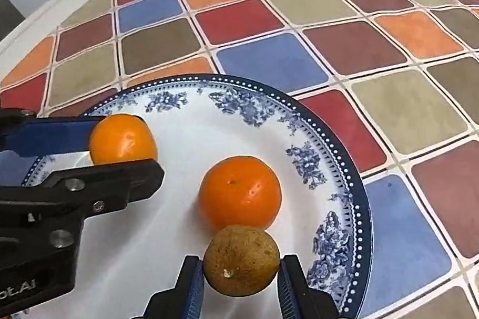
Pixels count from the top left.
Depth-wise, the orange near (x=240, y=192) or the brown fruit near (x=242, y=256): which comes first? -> That would be the brown fruit.
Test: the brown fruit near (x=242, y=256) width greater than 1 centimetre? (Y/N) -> Y
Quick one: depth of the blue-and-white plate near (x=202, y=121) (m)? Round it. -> Maybe 0.20 metres.
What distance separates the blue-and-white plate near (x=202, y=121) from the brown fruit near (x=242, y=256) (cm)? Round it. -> I get 12 centimetres.
